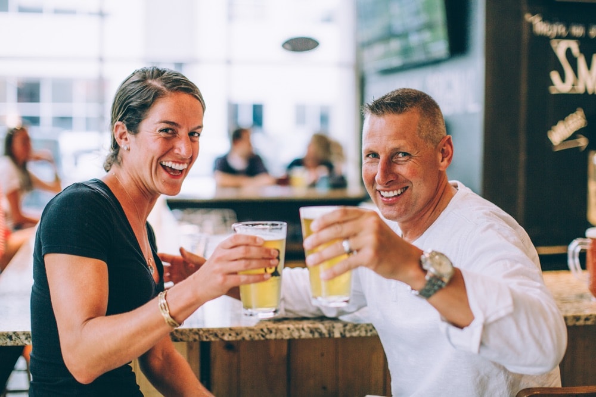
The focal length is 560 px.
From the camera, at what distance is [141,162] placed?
1.53 m

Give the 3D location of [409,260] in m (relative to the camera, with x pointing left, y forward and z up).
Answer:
(-0.20, 1.00, -0.11)

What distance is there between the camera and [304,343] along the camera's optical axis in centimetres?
183

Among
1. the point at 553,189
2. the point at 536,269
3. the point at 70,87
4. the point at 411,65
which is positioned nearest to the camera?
the point at 536,269

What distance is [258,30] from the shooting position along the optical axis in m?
8.09

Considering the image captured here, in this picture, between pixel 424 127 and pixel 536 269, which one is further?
pixel 424 127

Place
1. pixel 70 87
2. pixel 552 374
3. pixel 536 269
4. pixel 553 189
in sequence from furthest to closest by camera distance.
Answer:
pixel 70 87 → pixel 553 189 → pixel 552 374 → pixel 536 269

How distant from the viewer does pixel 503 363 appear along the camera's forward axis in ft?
3.52

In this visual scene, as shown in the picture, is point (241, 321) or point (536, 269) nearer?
point (536, 269)

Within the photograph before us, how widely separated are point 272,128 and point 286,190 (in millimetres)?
2340

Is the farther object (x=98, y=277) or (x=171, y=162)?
(x=171, y=162)

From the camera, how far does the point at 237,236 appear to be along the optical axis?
1.05 m

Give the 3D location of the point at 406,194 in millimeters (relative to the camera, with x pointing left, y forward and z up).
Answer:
(-295, 1522, 10)

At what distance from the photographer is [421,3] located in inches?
185

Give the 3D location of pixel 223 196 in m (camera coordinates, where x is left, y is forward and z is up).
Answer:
(0.81, 6.13, 0.03)

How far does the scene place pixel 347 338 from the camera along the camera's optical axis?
1847mm

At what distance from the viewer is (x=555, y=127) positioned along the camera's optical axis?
13.5 ft

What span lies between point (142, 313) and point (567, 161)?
3.78 meters

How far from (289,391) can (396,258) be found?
40.6 inches

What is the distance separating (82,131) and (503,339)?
7978mm

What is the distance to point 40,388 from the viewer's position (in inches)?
53.1

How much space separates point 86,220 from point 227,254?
427 mm

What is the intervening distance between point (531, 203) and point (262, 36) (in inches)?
202
